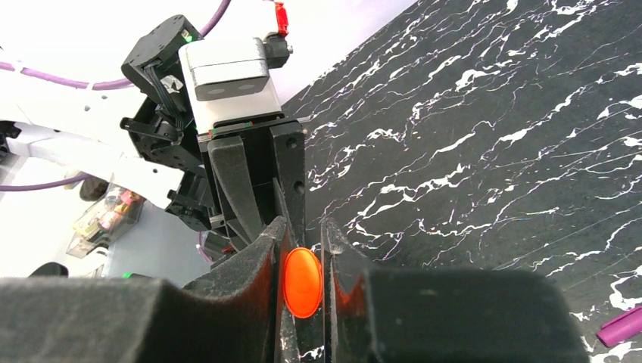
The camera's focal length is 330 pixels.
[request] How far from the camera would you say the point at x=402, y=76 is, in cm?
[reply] 53.8cm
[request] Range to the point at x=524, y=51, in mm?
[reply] 425mm
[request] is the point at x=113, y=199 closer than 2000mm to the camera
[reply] yep
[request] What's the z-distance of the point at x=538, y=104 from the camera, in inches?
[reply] 14.8in
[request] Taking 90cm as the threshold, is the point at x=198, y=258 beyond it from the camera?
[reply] nope
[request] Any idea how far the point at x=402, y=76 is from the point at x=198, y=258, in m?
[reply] 0.490m
